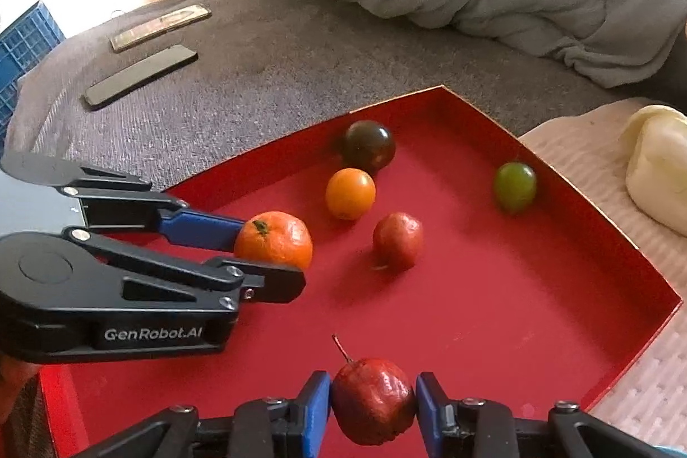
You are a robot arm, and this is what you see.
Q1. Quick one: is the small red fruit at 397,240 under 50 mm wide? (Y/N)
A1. Y

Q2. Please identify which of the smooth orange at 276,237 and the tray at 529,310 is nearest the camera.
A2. the smooth orange

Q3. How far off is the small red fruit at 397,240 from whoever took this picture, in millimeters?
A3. 227 mm

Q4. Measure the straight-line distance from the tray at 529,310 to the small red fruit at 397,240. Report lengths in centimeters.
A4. 8.6 cm

